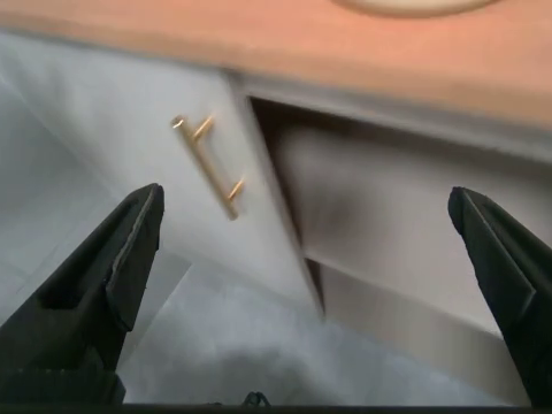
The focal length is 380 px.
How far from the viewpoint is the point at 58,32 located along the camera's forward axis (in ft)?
0.967

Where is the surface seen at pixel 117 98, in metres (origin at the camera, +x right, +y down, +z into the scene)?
(-0.159, -0.110, 0.381)

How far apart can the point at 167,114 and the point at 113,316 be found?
298 millimetres

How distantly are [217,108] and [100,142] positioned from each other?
0.298 meters

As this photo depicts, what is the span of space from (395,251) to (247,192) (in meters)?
0.242

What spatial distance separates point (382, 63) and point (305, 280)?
1.492 feet

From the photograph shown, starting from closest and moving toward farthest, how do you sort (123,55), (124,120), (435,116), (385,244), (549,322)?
(549,322) < (435,116) < (123,55) < (124,120) < (385,244)

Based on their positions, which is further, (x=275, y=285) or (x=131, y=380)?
(x=131, y=380)

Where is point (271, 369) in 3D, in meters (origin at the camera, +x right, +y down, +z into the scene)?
(-0.007, 0.379, 0.867)

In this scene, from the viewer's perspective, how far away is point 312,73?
196mm

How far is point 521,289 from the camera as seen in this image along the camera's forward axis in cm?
8.3

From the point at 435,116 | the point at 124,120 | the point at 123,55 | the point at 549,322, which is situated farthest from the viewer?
the point at 124,120

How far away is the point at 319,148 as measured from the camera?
645 mm

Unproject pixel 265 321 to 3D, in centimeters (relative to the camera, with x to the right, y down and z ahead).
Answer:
(-2.4, 28.5, 93.0)

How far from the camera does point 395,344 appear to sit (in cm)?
72.1

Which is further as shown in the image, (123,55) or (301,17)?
(123,55)

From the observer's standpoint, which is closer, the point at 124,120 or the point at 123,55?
the point at 123,55

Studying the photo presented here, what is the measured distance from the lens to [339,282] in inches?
31.56

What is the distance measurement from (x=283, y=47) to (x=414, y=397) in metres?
0.796

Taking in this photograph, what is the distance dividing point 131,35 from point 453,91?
207mm

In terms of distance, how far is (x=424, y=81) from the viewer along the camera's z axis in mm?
170

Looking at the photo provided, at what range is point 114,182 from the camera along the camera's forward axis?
0.674m

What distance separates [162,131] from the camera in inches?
15.54
